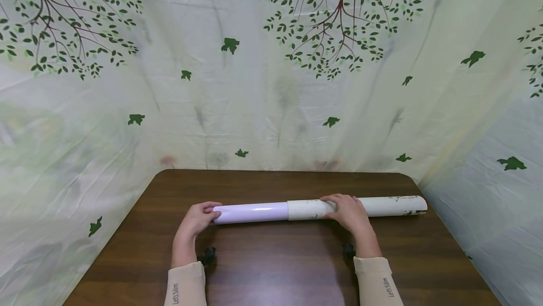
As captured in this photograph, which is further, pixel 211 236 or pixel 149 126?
pixel 149 126

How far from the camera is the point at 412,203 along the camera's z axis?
2.042ft

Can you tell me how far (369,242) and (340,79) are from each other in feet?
1.507

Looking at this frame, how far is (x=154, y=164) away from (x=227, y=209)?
382 mm

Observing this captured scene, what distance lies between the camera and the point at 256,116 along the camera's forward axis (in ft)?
2.129

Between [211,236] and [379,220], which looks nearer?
[211,236]

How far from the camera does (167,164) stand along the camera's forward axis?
31.39 inches

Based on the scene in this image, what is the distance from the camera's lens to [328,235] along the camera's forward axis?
1.948 feet

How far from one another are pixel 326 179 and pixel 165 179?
0.628 m

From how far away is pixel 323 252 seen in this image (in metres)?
0.554

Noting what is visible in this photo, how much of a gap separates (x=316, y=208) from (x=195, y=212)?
34.1 centimetres

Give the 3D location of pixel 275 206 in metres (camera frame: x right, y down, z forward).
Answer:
(-0.013, 0.176, 0.604)

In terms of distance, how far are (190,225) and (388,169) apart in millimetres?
727

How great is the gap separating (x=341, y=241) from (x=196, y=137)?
0.588 metres

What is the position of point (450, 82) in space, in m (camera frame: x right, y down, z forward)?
(0.450, -0.206, 0.537)

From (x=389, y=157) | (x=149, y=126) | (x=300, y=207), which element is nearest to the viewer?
(x=300, y=207)

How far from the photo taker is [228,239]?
1.889ft

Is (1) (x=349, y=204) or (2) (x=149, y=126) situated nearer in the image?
(1) (x=349, y=204)

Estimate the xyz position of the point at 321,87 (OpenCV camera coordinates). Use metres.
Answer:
(0.118, -0.200, 0.564)

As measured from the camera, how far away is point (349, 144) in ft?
2.393

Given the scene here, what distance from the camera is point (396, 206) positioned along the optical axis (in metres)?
0.616

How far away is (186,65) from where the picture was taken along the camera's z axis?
532 millimetres

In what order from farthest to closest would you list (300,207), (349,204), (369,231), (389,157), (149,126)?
(389,157) > (149,126) > (300,207) > (349,204) > (369,231)
